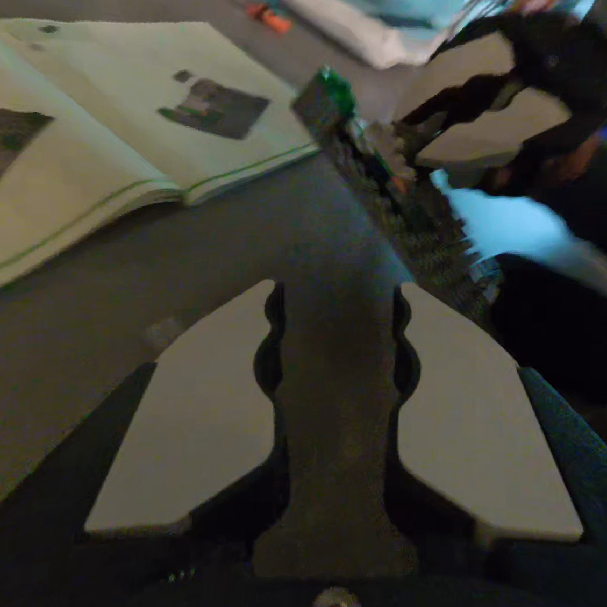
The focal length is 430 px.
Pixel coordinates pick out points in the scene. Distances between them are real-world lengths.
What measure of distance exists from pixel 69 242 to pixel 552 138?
0.802ft

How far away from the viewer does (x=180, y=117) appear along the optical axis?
31.5 cm

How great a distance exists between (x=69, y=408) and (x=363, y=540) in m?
0.131

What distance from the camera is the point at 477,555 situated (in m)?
0.060

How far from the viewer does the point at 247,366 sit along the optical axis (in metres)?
0.093

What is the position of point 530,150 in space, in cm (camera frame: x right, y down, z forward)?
(12.1, -8.1, 22.2)

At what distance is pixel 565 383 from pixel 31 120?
1.174 feet

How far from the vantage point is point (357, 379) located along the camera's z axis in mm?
232

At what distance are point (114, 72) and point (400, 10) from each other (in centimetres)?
88.5

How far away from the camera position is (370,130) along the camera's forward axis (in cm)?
18.7

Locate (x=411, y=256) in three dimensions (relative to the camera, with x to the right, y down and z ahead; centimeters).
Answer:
(4.1, -1.7, 15.9)

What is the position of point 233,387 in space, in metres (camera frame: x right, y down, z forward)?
(-0.013, 0.017, 0.087)

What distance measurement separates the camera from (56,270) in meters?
0.210

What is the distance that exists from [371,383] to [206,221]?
13.5cm

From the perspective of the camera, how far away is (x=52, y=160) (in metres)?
0.223

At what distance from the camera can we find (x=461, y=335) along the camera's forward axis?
10.0cm

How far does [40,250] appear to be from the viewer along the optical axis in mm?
202

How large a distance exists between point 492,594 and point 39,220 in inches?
8.81
